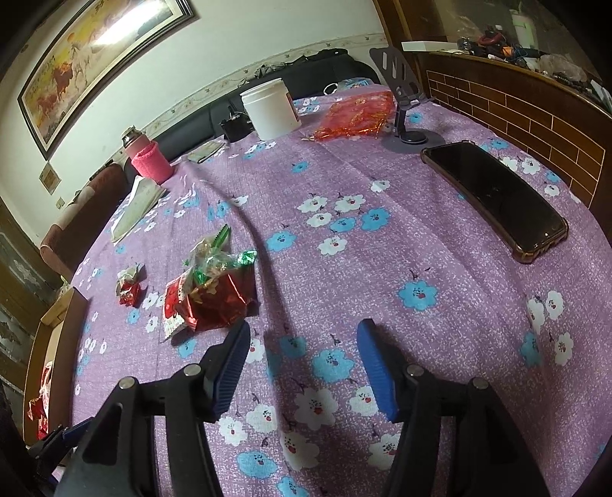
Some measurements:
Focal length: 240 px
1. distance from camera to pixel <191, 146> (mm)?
approx. 1274 mm
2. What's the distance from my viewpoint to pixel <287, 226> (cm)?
approx. 20.9 cm
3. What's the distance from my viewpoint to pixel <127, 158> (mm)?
approx. 1374 mm
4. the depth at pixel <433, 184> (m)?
approx. 0.179 m
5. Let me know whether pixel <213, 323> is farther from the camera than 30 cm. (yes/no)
no
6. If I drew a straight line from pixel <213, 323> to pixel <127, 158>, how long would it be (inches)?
approx. 80.2 in
